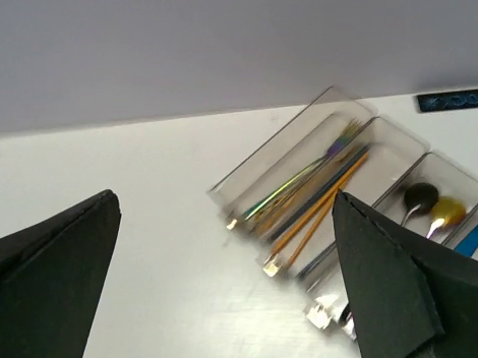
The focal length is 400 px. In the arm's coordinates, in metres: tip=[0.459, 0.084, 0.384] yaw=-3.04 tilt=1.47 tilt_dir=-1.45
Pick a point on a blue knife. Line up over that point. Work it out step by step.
Blue knife: at (469, 244)
Where the gripper would land: (310, 345)
Gap right in the image ≈ 0.194 m
Gap up in the image ≈ 0.101 m
Image right, in the arm's axes = (cos(yaw), sin(yaw)) = (cos(-3.04), sin(-3.04)) = (-0.995, -0.101)
Image up, in the arm's axes = (-sin(yaw), cos(yaw)) = (0.101, -0.995)
Move = gap right × image right + gap up × image up = 0.194 × (-0.995, -0.101) + 0.101 × (0.101, -0.995) = (-0.183, -0.120) m
New position = tip + move = (0.459, 0.084) + (-0.183, -0.120) = (0.276, -0.036) m
Length of the move = √((-0.183)² + (-0.120)²) = 0.219 m
Lined up already (within 0.02 m)? 0.219 ≥ 0.02, so no
